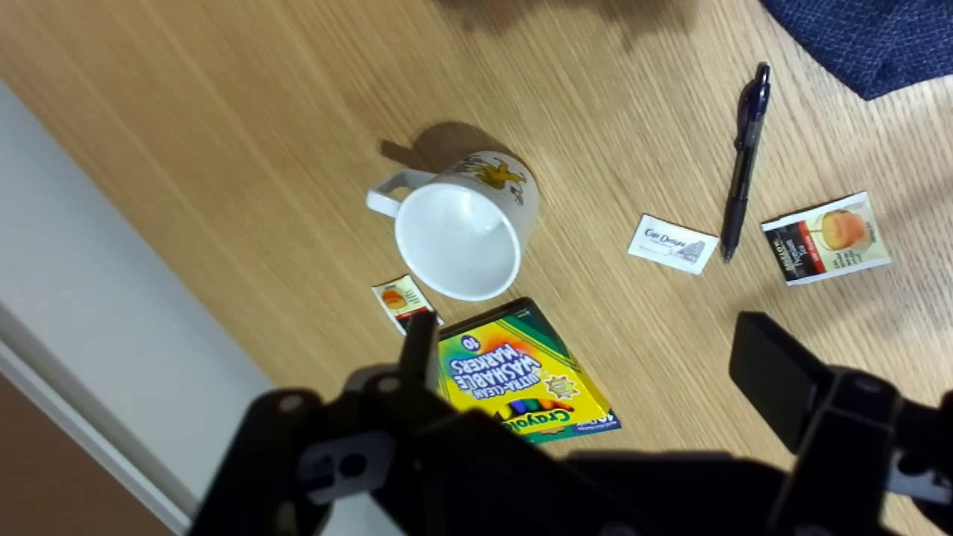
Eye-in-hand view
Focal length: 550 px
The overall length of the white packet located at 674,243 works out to 58 mm.
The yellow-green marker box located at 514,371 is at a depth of 535 mm.
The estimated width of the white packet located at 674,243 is 35 mm.
